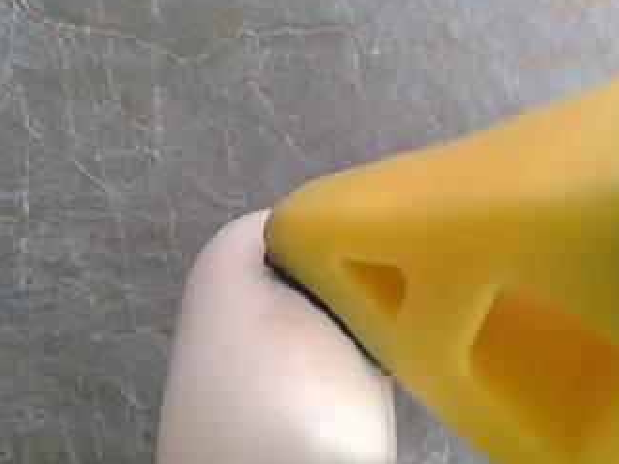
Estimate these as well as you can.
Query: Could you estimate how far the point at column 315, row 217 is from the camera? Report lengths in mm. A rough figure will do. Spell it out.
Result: Sixty-seven millimetres
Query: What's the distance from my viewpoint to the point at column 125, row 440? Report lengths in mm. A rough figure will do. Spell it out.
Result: One hundred twenty-six millimetres
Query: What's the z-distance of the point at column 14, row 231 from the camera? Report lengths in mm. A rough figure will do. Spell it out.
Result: One hundred eighteen millimetres
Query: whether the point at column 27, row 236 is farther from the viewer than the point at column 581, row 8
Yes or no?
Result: No
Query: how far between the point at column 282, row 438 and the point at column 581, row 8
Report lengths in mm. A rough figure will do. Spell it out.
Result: Four hundred sixty-five millimetres
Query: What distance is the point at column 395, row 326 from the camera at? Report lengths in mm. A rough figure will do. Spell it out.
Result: Sixty-one millimetres
